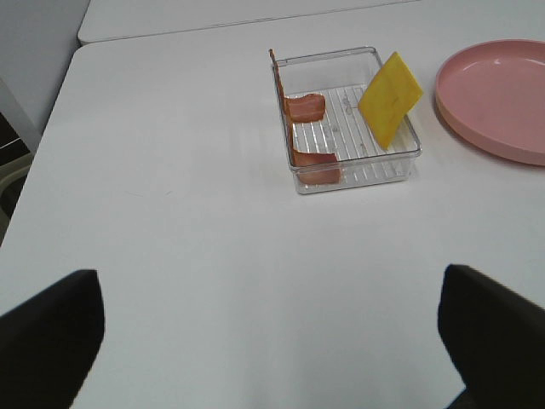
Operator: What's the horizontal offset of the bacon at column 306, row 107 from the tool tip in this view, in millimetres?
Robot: 52 mm right
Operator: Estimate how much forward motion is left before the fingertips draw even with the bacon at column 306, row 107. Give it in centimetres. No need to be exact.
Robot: approx. 44 cm
